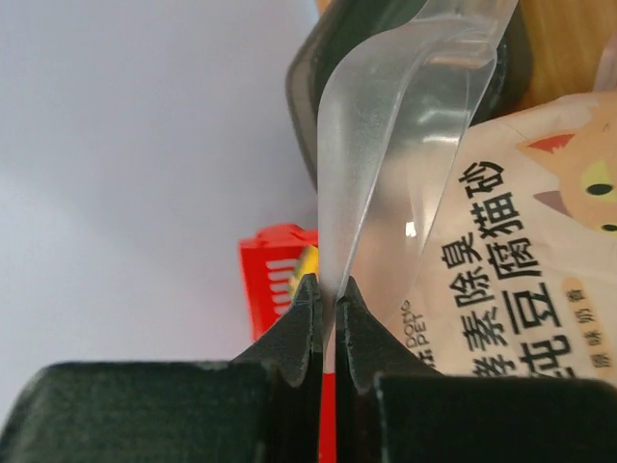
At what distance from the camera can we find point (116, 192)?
23.56 inches

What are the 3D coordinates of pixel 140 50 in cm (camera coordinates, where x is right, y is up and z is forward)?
(-25.2, 27.3, 64.3)

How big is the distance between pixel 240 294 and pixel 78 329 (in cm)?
21.4

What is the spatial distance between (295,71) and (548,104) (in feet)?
1.509

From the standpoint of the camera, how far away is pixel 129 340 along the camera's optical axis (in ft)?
1.886

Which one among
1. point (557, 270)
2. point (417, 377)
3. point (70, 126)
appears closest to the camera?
point (417, 377)

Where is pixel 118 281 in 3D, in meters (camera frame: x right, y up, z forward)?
(-0.258, -0.068, 0.583)

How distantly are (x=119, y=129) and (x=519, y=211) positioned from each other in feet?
1.822

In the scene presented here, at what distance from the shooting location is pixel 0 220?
556 mm

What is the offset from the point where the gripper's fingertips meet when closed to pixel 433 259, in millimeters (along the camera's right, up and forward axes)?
(75, 0, 121)

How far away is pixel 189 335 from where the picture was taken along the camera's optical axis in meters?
0.595

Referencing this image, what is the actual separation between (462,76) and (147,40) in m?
0.640

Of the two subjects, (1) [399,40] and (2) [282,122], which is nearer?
(1) [399,40]

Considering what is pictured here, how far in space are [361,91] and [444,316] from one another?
16.9 centimetres

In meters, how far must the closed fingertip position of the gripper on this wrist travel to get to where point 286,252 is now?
0.416

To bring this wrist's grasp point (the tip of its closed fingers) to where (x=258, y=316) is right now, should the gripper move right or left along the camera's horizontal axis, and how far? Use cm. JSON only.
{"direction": "left", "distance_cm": 7.2}

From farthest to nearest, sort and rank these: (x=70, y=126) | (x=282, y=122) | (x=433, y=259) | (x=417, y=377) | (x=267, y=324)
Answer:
(x=282, y=122), (x=70, y=126), (x=267, y=324), (x=433, y=259), (x=417, y=377)

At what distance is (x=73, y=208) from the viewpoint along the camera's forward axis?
1.909 feet

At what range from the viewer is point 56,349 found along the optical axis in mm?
552

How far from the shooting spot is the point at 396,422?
31 millimetres

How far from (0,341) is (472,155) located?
0.590 m

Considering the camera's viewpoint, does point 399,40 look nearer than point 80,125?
Yes

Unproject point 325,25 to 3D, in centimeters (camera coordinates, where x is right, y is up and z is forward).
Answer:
(2.4, 27.7, 56.1)

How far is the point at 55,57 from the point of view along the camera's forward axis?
1.972 ft

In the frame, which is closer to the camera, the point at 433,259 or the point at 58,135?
the point at 433,259

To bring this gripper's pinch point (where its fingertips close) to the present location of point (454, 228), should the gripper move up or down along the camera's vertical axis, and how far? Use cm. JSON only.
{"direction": "up", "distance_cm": 2.1}

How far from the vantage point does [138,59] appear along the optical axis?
64.0 centimetres
